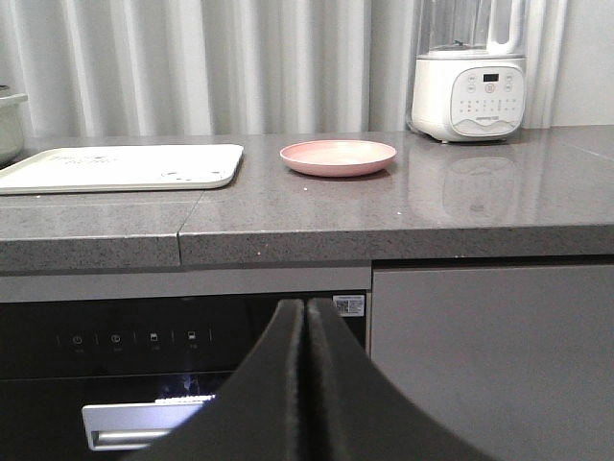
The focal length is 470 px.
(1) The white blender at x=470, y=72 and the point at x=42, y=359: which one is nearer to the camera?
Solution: the point at x=42, y=359
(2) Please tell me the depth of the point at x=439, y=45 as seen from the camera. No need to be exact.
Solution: around 43 in
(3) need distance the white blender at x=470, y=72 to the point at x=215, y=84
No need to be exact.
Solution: around 23 in
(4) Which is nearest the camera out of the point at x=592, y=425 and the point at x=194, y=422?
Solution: the point at x=194, y=422
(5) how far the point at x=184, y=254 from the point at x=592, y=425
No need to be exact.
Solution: around 24 in
